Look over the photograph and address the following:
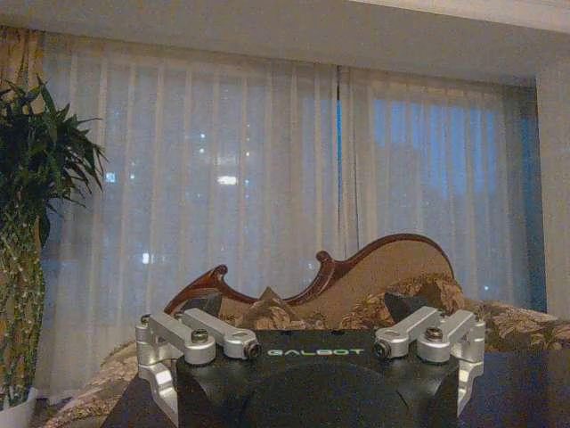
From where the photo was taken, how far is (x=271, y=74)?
264.2 cm

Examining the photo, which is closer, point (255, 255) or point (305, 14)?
point (305, 14)

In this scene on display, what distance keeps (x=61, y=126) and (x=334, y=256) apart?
187.0 cm

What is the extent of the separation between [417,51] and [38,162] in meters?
2.28

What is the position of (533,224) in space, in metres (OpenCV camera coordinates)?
(2.086, 0.050, 2.942)

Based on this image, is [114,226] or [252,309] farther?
[114,226]

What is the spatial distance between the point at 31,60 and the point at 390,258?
100.45 inches

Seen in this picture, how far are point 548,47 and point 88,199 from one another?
10.214 ft

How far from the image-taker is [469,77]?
2648 mm

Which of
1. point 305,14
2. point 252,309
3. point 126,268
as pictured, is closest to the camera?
point 252,309

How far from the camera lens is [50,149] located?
5.230 feet

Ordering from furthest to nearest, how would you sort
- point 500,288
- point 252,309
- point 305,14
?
1. point 500,288
2. point 305,14
3. point 252,309

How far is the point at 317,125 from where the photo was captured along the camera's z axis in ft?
8.82

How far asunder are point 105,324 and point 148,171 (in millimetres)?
1065

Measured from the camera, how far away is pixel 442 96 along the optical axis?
295.8cm

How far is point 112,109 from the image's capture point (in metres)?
2.42

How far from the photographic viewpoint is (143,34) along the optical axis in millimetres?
2216

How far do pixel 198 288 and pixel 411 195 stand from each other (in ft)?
6.06

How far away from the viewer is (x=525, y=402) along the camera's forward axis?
49.8cm

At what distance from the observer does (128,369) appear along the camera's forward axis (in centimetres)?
118.6

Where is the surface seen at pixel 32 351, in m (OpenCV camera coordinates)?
(-1.203, 0.632, 1.647)

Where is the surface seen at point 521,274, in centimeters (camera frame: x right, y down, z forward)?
(196.0, 46.6, 290.0)

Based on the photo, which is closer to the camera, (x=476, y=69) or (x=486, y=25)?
(x=486, y=25)
